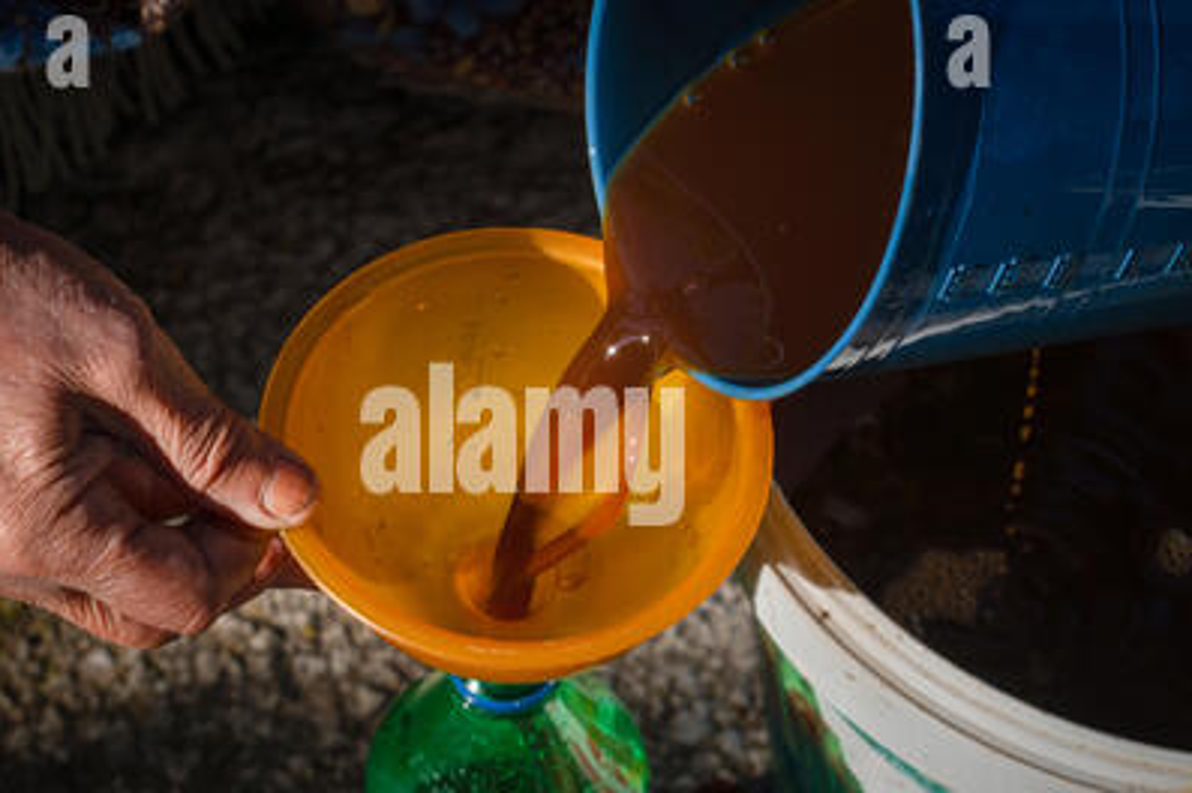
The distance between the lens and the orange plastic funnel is 65cm.
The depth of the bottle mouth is 62cm.
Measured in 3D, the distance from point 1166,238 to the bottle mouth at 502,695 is 22cm.
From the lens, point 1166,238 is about 54cm away.
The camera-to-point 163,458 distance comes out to 58cm.
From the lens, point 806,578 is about 59cm away.
